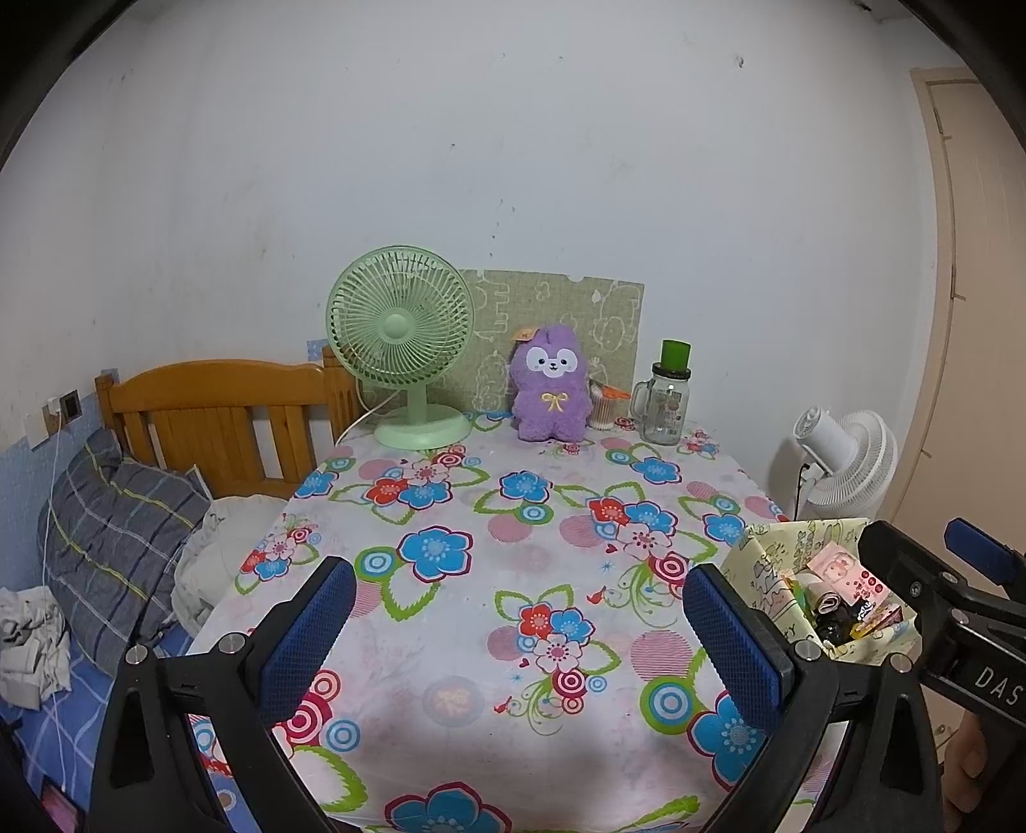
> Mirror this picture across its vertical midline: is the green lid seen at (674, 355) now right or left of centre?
left
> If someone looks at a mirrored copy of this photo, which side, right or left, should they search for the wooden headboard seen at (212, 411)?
right
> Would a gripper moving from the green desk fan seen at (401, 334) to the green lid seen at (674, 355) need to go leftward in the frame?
no
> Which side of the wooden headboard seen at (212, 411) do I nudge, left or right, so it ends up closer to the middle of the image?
left
